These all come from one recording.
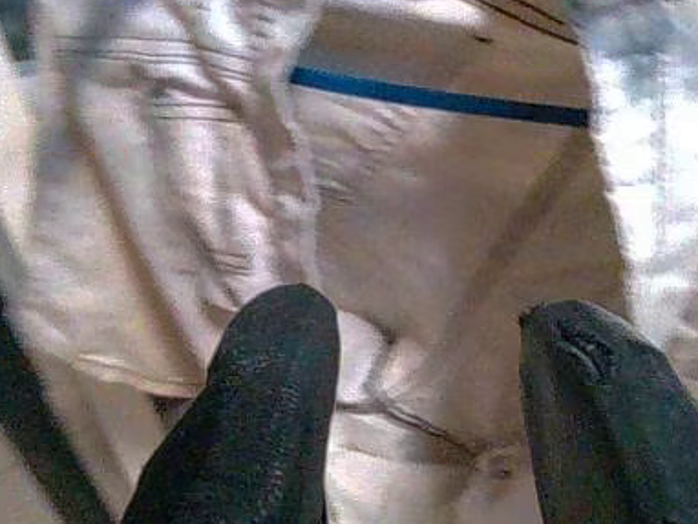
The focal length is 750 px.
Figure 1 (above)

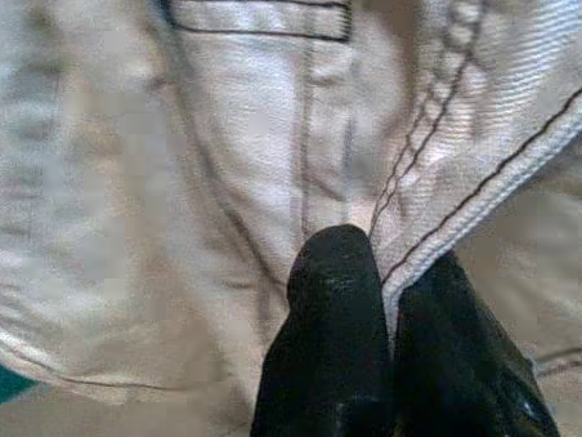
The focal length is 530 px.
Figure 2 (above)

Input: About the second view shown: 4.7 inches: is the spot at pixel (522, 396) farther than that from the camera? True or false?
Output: False.
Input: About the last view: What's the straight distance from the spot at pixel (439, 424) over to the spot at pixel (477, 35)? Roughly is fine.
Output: 2 inches.
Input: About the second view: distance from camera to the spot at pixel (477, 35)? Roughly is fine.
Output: 3 inches.
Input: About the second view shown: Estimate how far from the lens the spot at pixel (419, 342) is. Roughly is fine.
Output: 3 inches.
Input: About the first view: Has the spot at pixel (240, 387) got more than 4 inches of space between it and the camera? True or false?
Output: False.
